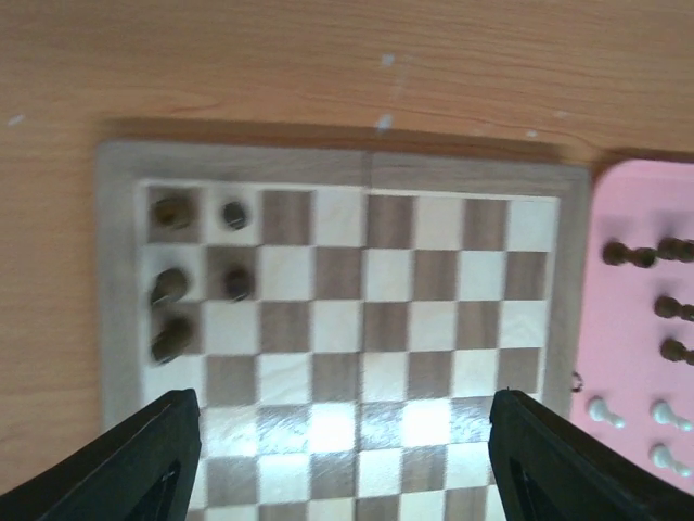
Prompt: Relative to the hand, does the pink tray at 644,198 fall on the left or right? Reply in plain English.
Response: That's right.

